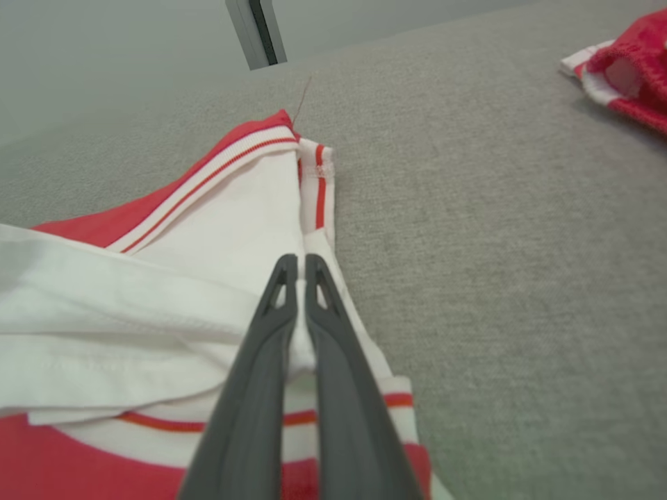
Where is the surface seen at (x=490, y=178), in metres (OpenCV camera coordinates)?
(0.065, -0.030, 0.149)

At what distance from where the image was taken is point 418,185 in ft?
0.50

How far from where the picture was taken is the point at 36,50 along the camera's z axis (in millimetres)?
540

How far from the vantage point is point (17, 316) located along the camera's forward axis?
0.328ft

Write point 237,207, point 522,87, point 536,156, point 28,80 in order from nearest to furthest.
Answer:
point 237,207 < point 536,156 < point 522,87 < point 28,80

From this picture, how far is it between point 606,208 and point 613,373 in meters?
0.06

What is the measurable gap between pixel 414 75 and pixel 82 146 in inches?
11.12

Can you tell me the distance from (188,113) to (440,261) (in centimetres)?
24.1

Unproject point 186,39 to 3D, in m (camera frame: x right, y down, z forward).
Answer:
(-0.252, -0.362, 0.560)

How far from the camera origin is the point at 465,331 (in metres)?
0.11

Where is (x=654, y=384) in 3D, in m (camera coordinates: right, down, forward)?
(0.085, 0.036, 0.094)

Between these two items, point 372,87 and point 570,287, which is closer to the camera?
point 570,287

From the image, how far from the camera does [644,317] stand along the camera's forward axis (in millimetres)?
104

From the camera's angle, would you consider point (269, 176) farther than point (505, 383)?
Yes

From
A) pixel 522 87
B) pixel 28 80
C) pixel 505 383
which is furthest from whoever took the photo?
pixel 28 80

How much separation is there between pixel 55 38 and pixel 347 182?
695 mm

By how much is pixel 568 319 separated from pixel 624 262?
0.03m

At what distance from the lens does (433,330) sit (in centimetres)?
11.2

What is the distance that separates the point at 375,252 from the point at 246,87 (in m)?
0.22

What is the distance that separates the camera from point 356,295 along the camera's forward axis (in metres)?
0.12

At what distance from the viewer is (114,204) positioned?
196 millimetres

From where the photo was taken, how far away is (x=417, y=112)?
7.55 inches

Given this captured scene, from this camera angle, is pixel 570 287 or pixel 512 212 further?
pixel 512 212
